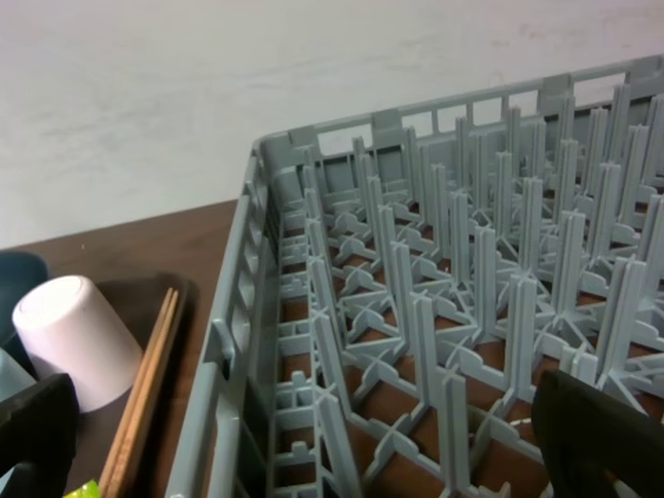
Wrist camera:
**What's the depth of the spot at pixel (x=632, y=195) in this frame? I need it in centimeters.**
37.9 centimeters.

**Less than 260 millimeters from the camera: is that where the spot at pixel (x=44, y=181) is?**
No.

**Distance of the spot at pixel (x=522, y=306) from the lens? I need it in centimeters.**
24.5 centimeters.

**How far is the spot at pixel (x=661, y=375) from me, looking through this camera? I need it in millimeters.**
267 millimeters.

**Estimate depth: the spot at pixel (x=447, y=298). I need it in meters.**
0.354 meters.

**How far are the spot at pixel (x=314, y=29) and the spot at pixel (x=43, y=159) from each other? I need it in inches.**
14.9 inches.

